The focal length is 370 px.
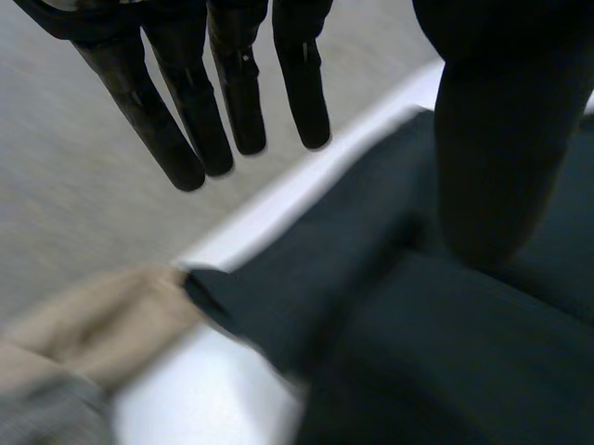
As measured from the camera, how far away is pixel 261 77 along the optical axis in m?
0.696

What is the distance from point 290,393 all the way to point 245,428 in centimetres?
4.5

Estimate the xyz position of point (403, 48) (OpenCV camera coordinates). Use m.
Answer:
(0.257, -0.433, 0.883)

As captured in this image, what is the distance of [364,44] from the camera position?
830 mm

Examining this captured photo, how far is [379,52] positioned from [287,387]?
31.47 inches

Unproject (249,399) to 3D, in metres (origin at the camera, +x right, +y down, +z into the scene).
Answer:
(-0.042, 0.151, 0.315)

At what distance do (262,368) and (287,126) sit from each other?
20.60 inches

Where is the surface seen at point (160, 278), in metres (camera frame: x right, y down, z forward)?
(-0.203, 0.078, 0.537)

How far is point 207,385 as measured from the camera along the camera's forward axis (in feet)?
1.142

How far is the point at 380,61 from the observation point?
2.830 feet

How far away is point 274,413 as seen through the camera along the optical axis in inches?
11.57

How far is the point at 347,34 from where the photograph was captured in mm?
803

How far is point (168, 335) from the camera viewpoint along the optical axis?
16.62 inches

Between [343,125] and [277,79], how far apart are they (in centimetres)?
19.9

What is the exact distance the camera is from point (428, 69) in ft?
3.068

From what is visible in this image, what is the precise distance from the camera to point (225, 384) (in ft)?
1.114
